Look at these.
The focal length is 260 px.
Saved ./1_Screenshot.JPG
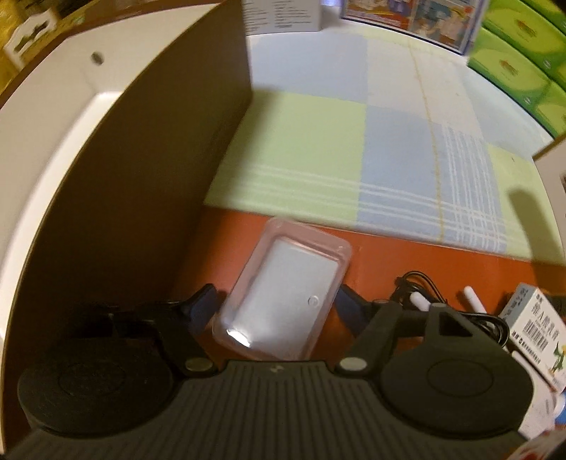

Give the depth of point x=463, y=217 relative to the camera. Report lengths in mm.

The z-distance from the camera to point x=463, y=217 is 182 mm.

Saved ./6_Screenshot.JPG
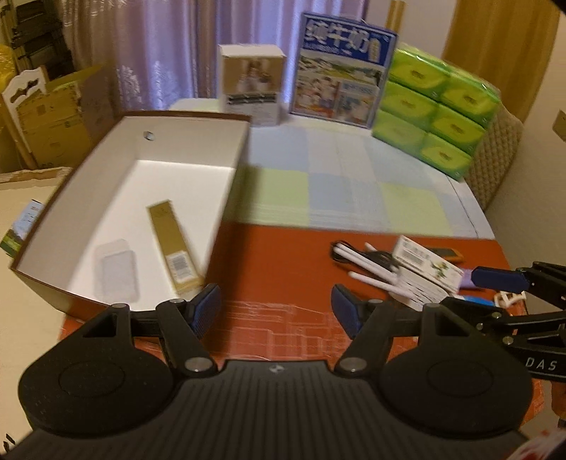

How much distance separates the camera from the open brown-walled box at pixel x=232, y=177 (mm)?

The photo places the open brown-walled box at pixel x=232, y=177 at a depth of 306 mm.

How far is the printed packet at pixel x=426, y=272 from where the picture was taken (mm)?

The estimated depth of the printed packet at pixel x=426, y=272 from the camera is 341 mm.

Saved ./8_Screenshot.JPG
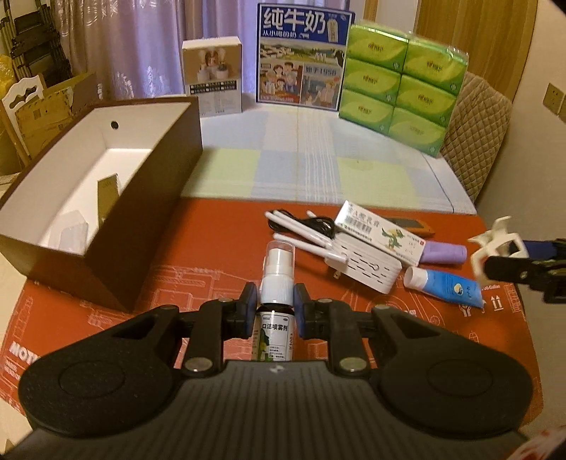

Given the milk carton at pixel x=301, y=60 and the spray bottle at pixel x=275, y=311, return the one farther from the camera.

Between the spray bottle at pixel x=275, y=311 and the milk carton at pixel x=301, y=60, the one that lies farther from the camera is the milk carton.

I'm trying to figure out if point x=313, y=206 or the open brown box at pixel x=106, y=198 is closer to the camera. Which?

Depth-wise, of point x=313, y=206 and the open brown box at pixel x=106, y=198, the nearer is the open brown box at pixel x=106, y=198.

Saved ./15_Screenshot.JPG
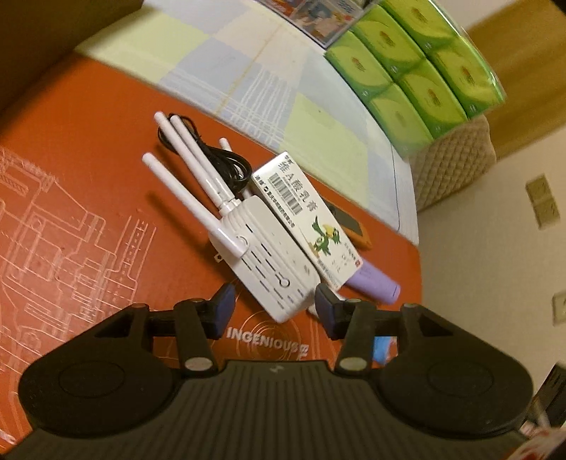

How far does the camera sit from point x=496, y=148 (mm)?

From the viewpoint of this photo, point x=496, y=148 is 646 mm away.

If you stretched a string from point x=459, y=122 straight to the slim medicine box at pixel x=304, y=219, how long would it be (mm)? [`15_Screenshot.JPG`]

The direct distance between point x=459, y=122 and the slim medicine box at pixel x=304, y=219 works out to 372 mm.

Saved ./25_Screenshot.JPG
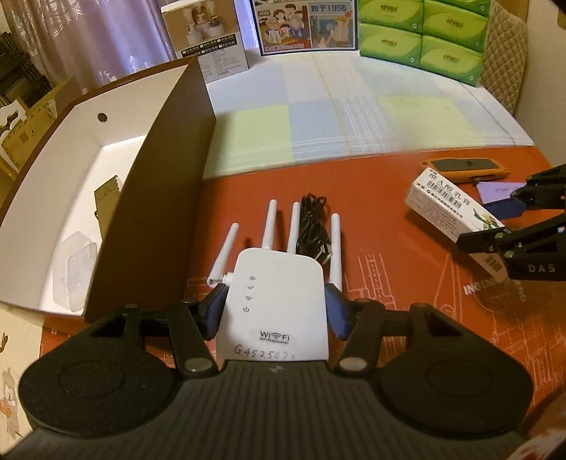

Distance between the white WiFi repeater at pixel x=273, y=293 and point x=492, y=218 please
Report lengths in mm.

Going straight from the white WiFi repeater at pixel x=273, y=293 to point x=492, y=218 covers 204 mm.

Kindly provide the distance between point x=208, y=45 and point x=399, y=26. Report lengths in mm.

Measured in 3D, the distance from point x=208, y=45 to point x=399, y=26 is 376 mm.

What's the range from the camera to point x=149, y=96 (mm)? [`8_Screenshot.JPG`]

The distance between the lens and point x=149, y=96 is 1459 mm.

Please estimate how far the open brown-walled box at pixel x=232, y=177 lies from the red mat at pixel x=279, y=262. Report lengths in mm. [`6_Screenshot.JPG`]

Measured in 3D, the distance from the open brown-walled box at pixel x=232, y=177 to the red mat at pixel x=279, y=262 is 141 mm.

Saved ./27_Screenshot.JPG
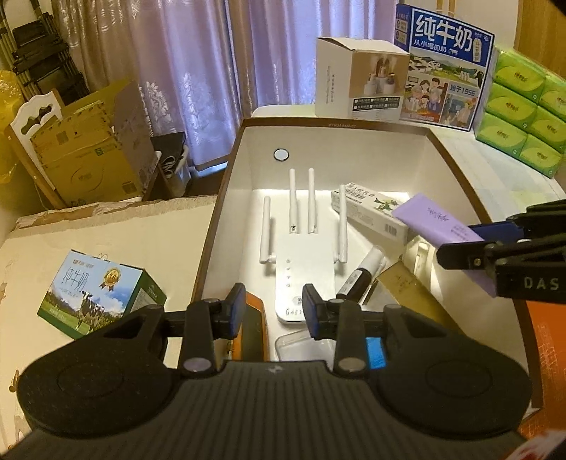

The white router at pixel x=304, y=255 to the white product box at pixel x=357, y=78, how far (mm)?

Taking depth into account, the white router at pixel x=304, y=255 and the white product box at pixel x=357, y=78 are 319 mm apart.

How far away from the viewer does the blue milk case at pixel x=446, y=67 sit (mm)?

From the lens, the blue milk case at pixel x=446, y=67 is about 413 mm away.

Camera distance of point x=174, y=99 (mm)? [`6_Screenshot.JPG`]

Measured from the camera, point x=174, y=99 is 1466 mm away.

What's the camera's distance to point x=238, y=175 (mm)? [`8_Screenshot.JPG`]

In camera coordinates, point x=238, y=175 has a depth of 448 mm.

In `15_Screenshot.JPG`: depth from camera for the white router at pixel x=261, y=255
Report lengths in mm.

The camera depth at the white router at pixel x=261, y=255 is 165 mm.

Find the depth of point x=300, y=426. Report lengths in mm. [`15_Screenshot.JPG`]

The distance from the camera to point x=300, y=426 is 41 mm.

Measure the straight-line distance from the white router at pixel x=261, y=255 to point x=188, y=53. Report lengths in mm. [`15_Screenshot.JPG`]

As the crow flies, the white router at pixel x=261, y=255 to point x=188, y=53 is 256 mm.

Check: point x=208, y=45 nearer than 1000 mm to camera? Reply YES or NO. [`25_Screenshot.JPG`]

YES

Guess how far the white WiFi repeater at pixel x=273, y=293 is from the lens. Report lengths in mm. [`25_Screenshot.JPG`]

In camera coordinates, the white WiFi repeater at pixel x=273, y=293 has a depth of 136 mm.

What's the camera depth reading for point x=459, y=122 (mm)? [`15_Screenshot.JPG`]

The distance between the camera and point x=459, y=122 comes out to 355 mm.

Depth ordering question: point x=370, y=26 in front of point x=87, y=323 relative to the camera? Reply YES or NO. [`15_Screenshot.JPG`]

NO

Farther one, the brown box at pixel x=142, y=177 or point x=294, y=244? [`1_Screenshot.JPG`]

Between the brown box at pixel x=142, y=177 and point x=294, y=244, the greater distance from the camera belongs to point x=294, y=244.

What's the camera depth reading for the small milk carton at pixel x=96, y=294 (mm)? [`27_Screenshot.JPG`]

As far as I can tell, the small milk carton at pixel x=96, y=294 is 449 mm from the camera.

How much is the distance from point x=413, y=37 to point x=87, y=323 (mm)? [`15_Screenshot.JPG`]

Taking depth into account, point x=413, y=37 and point x=87, y=323 are 558 mm apart.

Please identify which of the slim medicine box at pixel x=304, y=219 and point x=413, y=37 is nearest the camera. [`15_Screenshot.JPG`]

Depth-wise, of the slim medicine box at pixel x=304, y=219 and point x=413, y=37, the nearer is the slim medicine box at pixel x=304, y=219.

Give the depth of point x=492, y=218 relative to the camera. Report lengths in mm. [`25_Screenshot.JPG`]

The camera depth at point x=492, y=218 is 178 mm.

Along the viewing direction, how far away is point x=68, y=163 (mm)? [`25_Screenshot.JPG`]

Measured from the camera, point x=68, y=163 is 323 mm away.

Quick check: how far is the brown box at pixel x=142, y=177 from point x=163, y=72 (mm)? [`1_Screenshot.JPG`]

The estimated distance from point x=163, y=72 to the brown box at pixel x=142, y=177 is 53 mm.

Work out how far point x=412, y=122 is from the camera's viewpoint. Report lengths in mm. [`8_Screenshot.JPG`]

The z-distance from the camera to point x=412, y=122 is 511 mm.

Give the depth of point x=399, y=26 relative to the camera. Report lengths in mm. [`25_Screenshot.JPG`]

Measured from the camera, point x=399, y=26 is 363 mm away.

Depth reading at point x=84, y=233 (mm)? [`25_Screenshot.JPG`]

Seen from the camera, point x=84, y=233 lies at a depth of 300 mm.

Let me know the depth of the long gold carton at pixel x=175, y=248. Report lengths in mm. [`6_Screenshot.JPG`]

The z-distance from the camera to the long gold carton at pixel x=175, y=248 is 298 mm.

